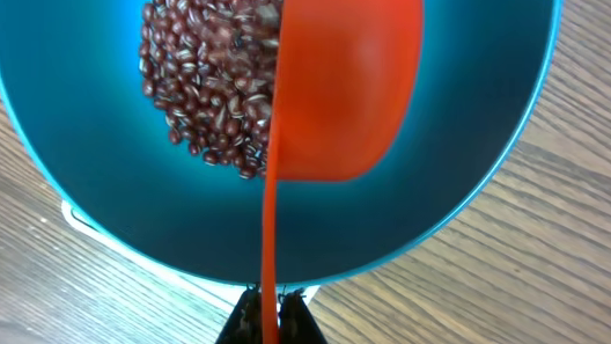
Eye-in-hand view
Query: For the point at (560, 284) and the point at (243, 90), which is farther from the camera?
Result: the point at (560, 284)
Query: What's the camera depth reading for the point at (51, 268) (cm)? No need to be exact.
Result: approximately 23 cm
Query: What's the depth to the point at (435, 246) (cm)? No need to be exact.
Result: approximately 22 cm
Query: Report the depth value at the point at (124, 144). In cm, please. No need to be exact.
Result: approximately 15 cm
